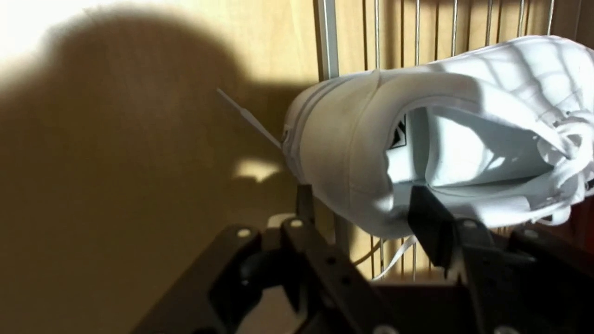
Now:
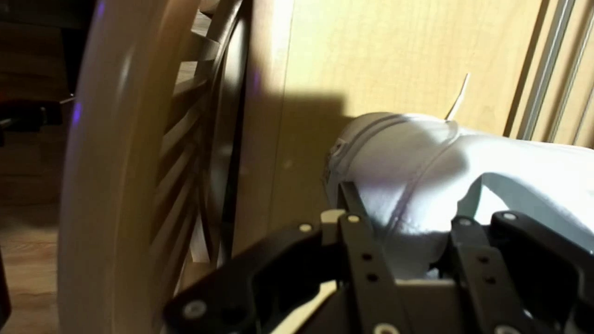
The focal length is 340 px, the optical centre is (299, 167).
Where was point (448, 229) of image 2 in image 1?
moved
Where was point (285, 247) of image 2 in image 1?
on the gripper
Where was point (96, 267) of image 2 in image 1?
out of view
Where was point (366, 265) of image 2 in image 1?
on the gripper
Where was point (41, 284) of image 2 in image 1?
out of view
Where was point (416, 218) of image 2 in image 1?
moved
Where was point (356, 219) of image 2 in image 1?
on the gripper
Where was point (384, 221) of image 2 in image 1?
moved
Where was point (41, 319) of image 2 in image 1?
out of view
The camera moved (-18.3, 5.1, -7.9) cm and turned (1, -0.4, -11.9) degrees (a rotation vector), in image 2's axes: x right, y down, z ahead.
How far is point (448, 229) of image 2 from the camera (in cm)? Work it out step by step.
Match in image 1: it moved, so can't triangulate
Depth ≈ 12.7 cm
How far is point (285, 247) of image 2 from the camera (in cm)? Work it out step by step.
Match in image 1: it moves with the camera, so can't triangulate
Depth ≈ 10.8 cm
